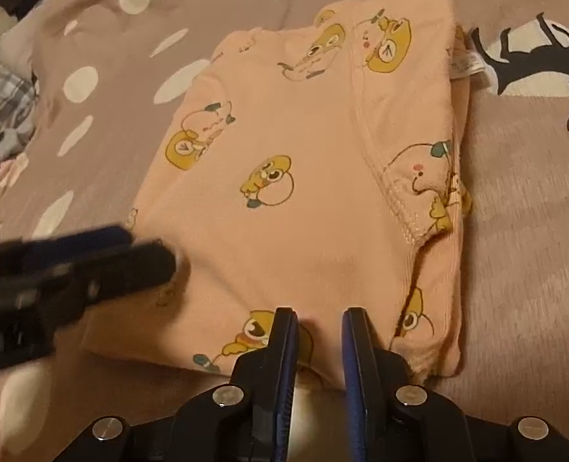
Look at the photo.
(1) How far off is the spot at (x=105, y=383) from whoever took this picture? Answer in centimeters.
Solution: Roughly 16.1 centimeters.
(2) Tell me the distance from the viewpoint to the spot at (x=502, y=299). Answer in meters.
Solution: Roughly 0.104 meters.
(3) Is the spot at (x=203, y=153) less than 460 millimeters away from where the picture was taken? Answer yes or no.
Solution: Yes.
